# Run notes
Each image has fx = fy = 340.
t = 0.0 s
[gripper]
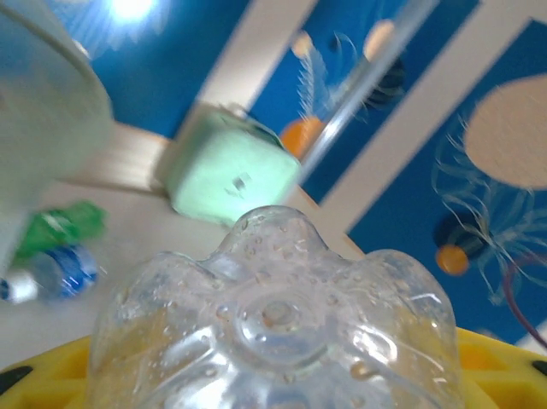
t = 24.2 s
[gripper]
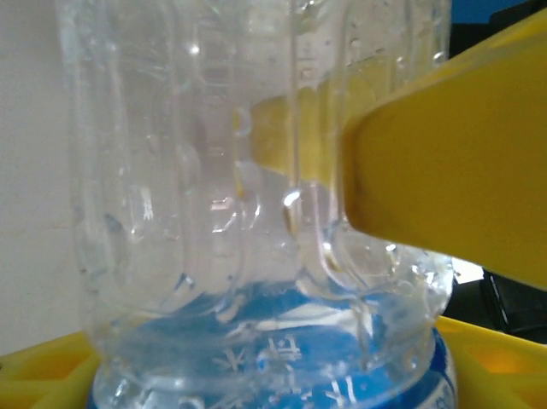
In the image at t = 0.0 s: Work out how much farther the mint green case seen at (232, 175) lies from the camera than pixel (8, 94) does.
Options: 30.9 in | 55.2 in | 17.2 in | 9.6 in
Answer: 17.2 in
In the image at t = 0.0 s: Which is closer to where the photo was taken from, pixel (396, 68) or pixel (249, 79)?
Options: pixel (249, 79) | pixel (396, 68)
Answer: pixel (249, 79)
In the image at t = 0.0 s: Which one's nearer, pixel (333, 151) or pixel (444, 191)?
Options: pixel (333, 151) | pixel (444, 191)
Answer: pixel (444, 191)
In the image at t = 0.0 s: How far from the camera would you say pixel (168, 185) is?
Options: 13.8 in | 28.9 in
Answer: 28.9 in
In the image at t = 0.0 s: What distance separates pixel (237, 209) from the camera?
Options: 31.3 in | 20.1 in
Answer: 31.3 in
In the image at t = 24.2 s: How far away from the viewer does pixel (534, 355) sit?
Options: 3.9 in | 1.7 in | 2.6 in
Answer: 2.6 in
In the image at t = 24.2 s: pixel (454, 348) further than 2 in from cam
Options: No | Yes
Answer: Yes
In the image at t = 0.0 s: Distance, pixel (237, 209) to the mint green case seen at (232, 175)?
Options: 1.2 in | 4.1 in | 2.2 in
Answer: 4.1 in
